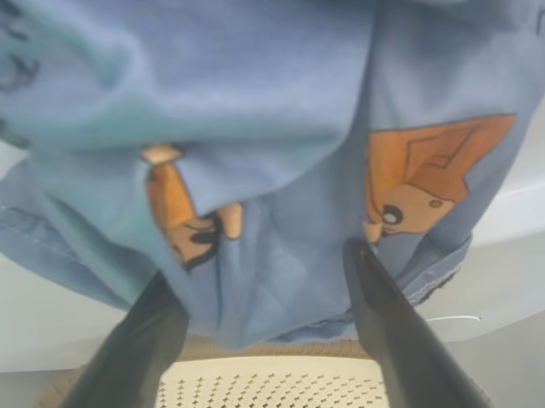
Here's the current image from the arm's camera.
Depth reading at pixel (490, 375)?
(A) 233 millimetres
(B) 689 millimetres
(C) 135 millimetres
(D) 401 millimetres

D

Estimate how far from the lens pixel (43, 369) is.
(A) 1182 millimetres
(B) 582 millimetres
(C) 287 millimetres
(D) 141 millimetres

C

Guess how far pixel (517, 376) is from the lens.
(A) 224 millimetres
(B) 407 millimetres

B

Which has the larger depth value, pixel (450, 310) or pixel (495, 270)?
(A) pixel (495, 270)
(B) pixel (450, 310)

B

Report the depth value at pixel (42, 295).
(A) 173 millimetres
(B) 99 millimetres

A

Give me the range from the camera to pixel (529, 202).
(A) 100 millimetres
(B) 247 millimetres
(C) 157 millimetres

C

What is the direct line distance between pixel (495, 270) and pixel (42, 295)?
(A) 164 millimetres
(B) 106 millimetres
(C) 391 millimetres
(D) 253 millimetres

D

